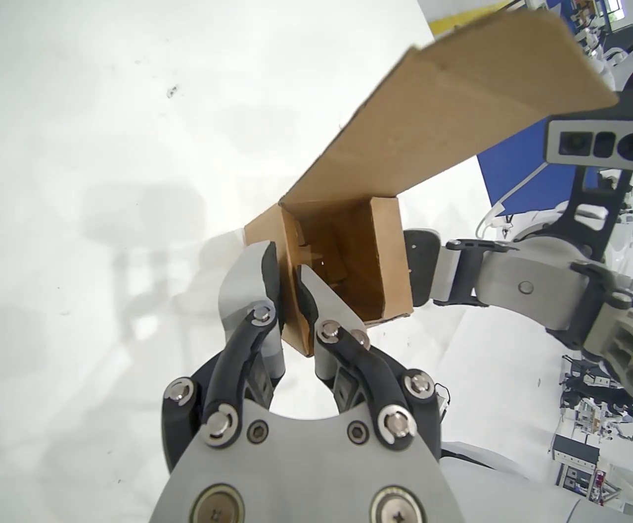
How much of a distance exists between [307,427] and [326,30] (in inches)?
13.54

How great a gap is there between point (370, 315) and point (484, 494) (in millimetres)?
424

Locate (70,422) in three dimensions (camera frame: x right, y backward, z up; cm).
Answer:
(-14.4, -12.9, -9.3)

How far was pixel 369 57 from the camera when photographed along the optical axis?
272 mm

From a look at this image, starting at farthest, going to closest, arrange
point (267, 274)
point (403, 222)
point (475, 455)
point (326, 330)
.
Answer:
point (475, 455) → point (403, 222) → point (267, 274) → point (326, 330)

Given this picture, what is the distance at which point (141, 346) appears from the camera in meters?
0.15

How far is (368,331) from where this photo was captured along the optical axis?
0.27 m

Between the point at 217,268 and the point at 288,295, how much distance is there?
8.0 centimetres

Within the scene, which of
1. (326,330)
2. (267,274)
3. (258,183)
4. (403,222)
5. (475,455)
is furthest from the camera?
(475,455)

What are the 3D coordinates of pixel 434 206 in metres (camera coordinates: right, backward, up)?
(0.189, -0.349, 0.092)

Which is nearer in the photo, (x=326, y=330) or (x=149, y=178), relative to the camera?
(x=326, y=330)

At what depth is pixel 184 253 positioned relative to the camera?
16.8 cm

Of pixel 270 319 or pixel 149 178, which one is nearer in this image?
pixel 270 319

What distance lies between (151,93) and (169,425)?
20.1 centimetres

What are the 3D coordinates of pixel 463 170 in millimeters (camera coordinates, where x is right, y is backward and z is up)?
(267, -396, 168)

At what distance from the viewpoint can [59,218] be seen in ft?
0.42

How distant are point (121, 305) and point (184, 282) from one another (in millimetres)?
40

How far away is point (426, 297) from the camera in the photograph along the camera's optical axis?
0.17 meters

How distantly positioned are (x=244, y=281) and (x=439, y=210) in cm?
35.2

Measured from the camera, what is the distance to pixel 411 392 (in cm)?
6.8

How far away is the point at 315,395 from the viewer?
0.757 ft

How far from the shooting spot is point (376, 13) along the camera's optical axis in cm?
28.0

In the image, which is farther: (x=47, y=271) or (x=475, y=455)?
(x=475, y=455)
